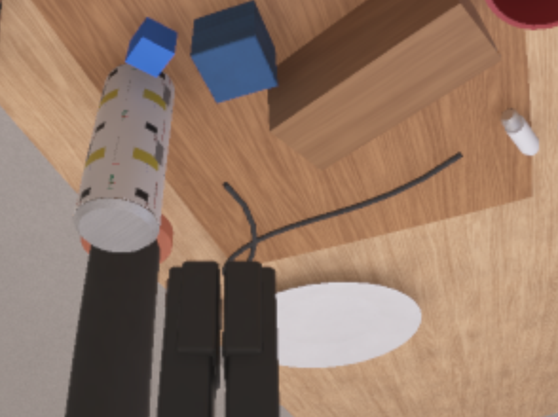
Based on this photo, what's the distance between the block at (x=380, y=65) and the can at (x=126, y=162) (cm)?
16.3 cm

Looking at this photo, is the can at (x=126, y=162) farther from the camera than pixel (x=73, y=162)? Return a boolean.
false

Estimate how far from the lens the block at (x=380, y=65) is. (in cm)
34.7 cm

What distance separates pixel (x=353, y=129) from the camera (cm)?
38.9 cm

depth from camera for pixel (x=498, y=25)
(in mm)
395 mm

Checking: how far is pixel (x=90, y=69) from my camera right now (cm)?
41.2 cm

